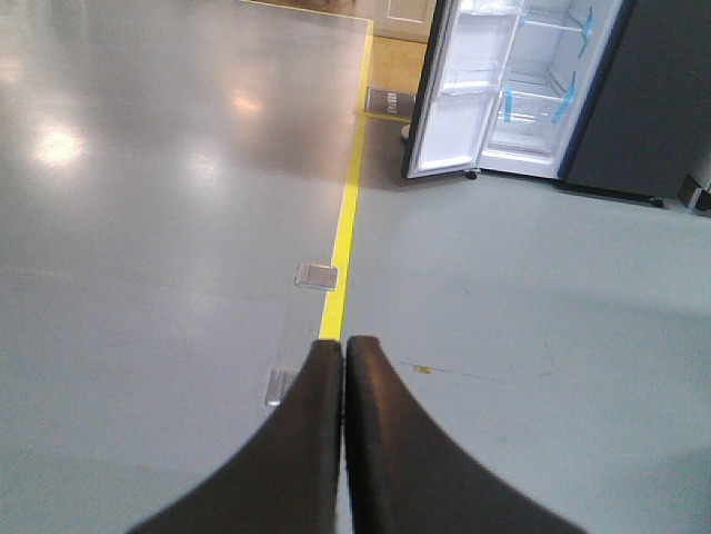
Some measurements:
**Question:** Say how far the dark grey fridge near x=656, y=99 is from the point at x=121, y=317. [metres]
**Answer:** 2.07 m

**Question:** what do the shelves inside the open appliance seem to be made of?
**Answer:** clear glass or plastic

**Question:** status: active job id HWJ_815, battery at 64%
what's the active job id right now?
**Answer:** the active job id is HWJ_815.

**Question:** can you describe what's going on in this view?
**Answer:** the camera looks out over a shiny grey floor with a yellow line running across it and a few metal plates set into it. at the top right there's a dark fridge standing open, with a white interior and bits of blue tape still on it. the dark gripper pokes in from the bottom of the frame.

